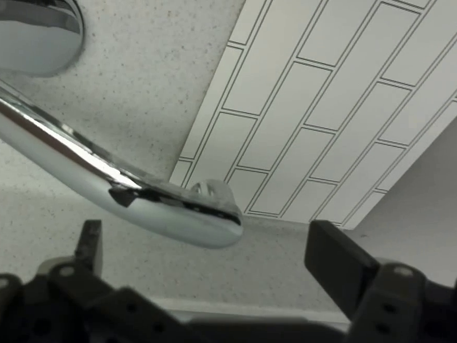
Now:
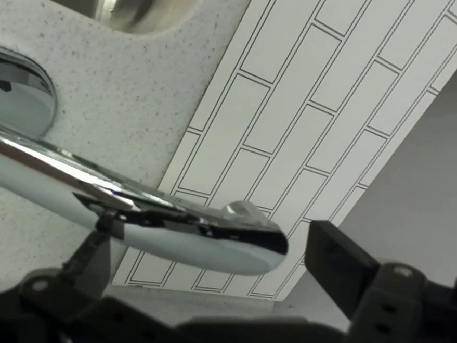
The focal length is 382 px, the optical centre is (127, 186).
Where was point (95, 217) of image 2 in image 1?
moved
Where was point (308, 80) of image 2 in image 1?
out of view
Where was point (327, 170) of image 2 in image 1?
[411, 82]
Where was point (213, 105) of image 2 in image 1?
[257, 14]
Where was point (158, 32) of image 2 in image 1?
out of view
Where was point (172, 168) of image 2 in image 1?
[214, 88]
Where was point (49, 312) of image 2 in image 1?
on the gripper
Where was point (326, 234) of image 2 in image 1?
on the gripper
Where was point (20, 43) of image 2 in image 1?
out of view
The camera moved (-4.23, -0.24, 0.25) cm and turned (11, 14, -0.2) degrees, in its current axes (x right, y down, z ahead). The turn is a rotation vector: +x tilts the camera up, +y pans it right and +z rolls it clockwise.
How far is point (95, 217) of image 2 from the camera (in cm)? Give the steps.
Match in image 1: it moved, so can't triangulate
Depth ≈ 15.3 cm
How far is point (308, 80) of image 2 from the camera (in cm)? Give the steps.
Match in image 1: out of view, so can't triangulate
Depth ≈ 29.2 cm
